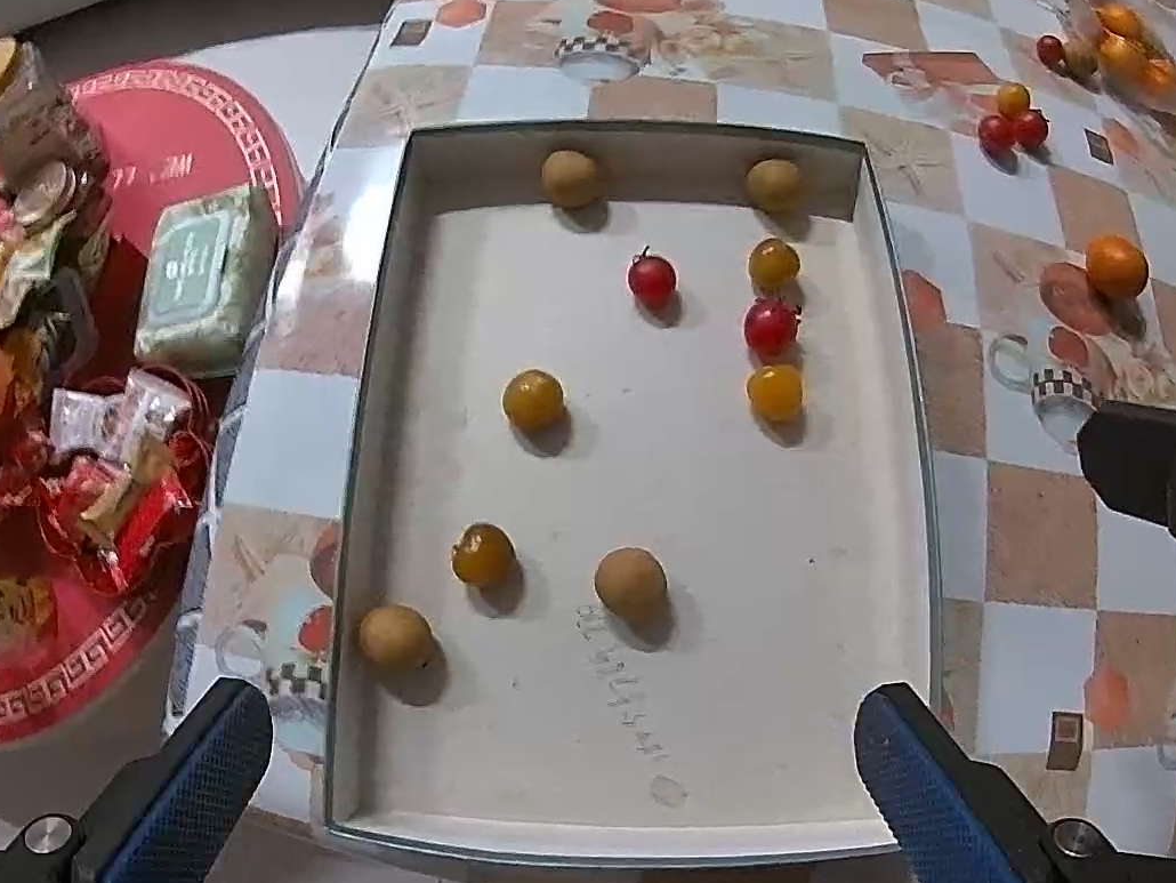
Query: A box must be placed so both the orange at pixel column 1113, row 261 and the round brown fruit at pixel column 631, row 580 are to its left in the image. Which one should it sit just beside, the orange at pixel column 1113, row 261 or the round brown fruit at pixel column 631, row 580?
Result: the orange
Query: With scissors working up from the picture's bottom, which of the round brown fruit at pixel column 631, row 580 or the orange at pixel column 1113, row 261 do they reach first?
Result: the round brown fruit
